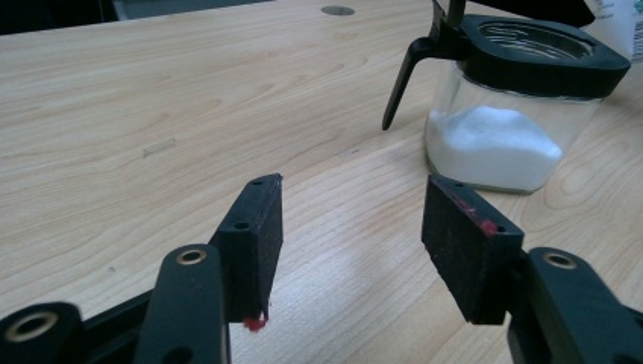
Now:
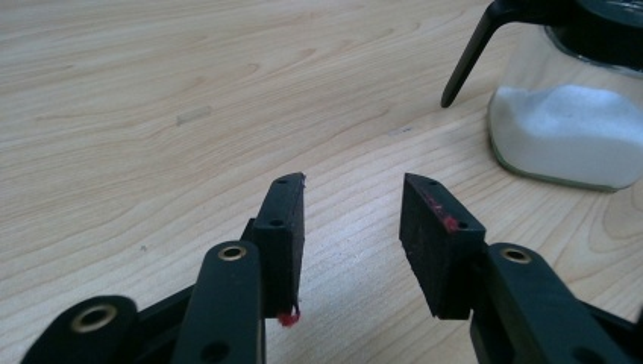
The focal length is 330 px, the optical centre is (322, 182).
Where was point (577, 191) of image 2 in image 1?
[500, 196]
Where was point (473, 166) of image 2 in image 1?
[413, 179]
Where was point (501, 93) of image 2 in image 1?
[431, 116]
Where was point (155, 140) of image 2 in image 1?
[122, 171]
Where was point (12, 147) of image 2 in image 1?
out of view
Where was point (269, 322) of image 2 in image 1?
[234, 328]
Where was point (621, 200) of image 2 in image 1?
[535, 201]
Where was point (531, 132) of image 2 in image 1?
[455, 147]
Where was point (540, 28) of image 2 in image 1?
[453, 62]
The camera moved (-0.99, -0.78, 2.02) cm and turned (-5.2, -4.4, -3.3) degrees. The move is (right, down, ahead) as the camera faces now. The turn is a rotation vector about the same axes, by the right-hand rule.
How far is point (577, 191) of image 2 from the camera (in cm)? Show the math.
In image 1: (500, 196)
Lens distortion: small
With the camera's turn undone = (500, 196) rotated by (5.2, 4.4, 3.3) degrees = (534, 177)
Disparity in x = 534 − 577 = -43 px
Pixels from centre = 534 − 322 = 212 px
Depth = (focal length × move right − pixels from centre × move ahead) ÷ disparity = (330 × (-0.99) − 212 × 2.02) ÷ (-43) = (-326.7 − 428.24) ÷ (-43) = -754.94 ÷ (-43) = 17.6 cm
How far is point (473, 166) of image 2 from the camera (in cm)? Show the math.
In image 1: (413, 179)
Lens distortion: small
With the camera's turn undone = (413, 179) rotated by (5.2, 4.4, 3.3) degrees = (442, 155)
Disparity in x = 442 − 473 = -31 px
Pixels from centre = 442 − 322 = 120 px
Depth = (focal length × move right − pixels from centre × move ahead) ÷ disparity = (330 × (-0.99) − 120 × 2.02) ÷ (-31) = (-326.7 − 242.4) ÷ (-31) = -569.1 ÷ (-31) = 18.4 cm
